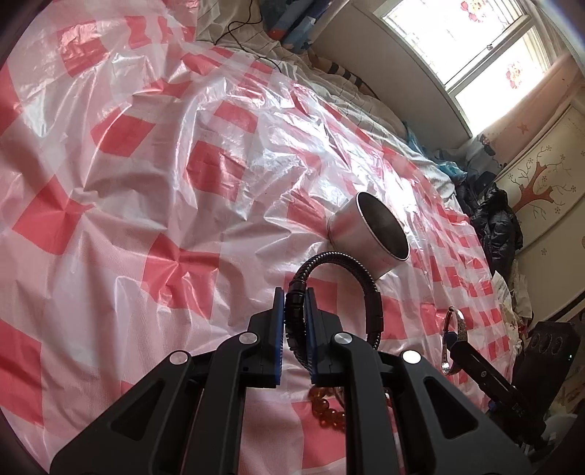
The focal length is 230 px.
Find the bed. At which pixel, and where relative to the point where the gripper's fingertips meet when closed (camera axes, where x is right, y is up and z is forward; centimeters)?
[110, 219], offset (-12.2, 4.7, -1.3)

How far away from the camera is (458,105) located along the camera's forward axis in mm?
925

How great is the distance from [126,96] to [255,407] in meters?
0.295

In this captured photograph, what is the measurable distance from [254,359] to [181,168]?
0.537ft

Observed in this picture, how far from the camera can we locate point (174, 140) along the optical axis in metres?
0.173

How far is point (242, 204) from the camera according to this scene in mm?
199

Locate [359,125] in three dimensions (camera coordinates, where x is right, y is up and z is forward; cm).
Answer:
(22.6, 37.1, 65.3)

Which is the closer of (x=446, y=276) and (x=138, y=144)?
(x=138, y=144)

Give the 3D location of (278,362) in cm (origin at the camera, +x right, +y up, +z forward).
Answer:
(-0.4, -4.4, 7.1)

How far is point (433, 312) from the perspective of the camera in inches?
11.43

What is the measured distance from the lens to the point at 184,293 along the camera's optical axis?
133 millimetres

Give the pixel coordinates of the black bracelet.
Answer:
[369, 289]

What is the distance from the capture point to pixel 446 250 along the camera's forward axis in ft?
1.614

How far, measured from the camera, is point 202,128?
20.4cm

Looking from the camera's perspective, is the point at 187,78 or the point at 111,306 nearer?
the point at 111,306

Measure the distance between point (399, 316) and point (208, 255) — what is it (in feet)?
0.748

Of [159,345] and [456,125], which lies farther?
[456,125]

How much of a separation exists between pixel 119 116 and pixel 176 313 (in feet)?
0.640

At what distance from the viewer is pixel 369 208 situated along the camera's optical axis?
0.277 m
